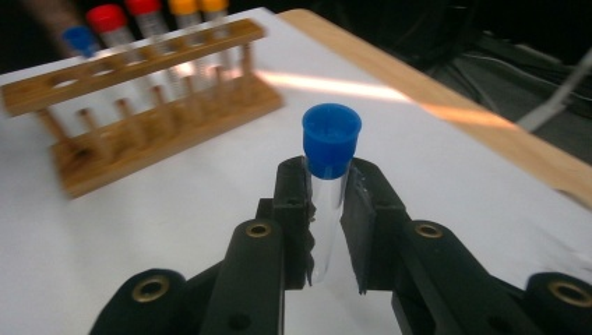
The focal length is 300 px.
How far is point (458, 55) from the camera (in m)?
1.578
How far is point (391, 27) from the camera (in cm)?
143.3
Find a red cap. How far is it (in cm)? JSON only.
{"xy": [105, 17], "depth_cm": 23.5}
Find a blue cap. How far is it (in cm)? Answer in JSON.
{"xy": [331, 122], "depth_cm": 6.9}
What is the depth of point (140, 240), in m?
0.253
